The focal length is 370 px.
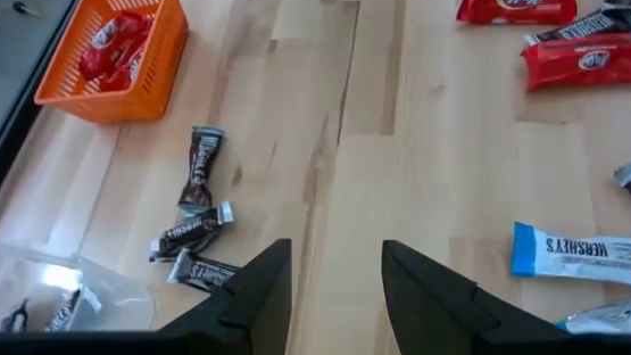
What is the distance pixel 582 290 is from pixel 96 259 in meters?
0.366

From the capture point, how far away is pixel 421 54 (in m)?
0.328

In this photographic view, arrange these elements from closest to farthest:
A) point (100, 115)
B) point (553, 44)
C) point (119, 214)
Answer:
point (553, 44)
point (119, 214)
point (100, 115)

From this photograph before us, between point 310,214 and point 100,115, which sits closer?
point 310,214

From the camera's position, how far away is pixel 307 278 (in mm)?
265

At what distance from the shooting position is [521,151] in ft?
0.885

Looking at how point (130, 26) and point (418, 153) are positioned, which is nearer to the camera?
point (418, 153)

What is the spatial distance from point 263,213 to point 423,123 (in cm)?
14.7

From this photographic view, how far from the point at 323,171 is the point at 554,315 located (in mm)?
182

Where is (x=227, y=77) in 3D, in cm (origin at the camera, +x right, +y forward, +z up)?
(-8.8, 37.0, 9.9)

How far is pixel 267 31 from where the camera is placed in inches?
15.22

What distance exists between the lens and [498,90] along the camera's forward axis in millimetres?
295

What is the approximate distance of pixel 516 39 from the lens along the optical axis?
1.024 feet

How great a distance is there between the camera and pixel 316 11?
0.382 meters

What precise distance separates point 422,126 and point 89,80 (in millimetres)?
334

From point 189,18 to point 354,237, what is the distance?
32.7 cm

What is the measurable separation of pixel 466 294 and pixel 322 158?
238mm

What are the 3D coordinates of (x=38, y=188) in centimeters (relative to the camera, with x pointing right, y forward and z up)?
(-28.7, 36.8, -1.1)

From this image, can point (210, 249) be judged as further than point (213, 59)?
No

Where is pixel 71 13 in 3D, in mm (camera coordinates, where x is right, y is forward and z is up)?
(-310, 461, 208)

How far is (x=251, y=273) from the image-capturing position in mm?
79

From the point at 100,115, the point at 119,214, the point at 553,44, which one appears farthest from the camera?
the point at 100,115

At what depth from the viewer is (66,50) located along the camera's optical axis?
1.214ft
